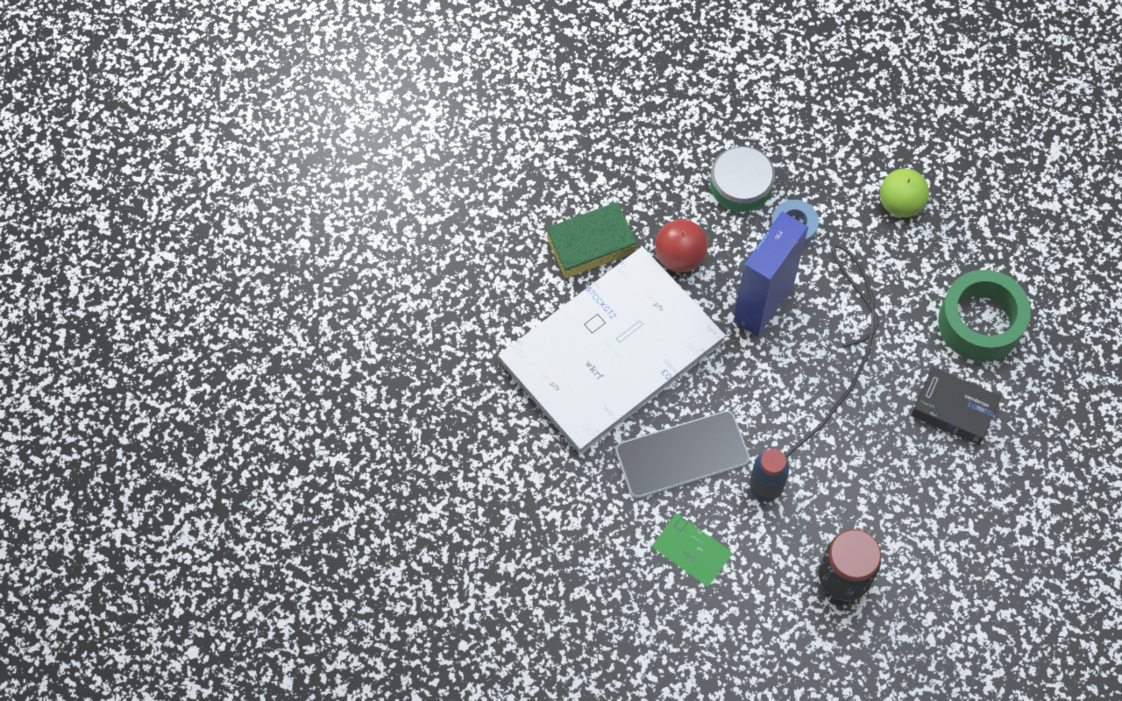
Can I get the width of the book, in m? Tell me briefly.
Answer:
Approximately 0.17 meters.
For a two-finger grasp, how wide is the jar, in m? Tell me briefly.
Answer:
About 0.06 meters.
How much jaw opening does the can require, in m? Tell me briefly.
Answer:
Looks like 0.08 meters.
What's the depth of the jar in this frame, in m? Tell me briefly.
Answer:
Around 2.08 meters.
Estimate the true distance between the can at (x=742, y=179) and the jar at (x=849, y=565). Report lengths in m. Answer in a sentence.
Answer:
I get 0.56 meters.
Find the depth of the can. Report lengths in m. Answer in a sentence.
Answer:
The camera is 2.35 meters from the can.
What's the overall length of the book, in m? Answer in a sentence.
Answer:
I'd guess 0.25 meters.
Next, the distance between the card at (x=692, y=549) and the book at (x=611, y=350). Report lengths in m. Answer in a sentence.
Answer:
They're about 0.28 meters apart.
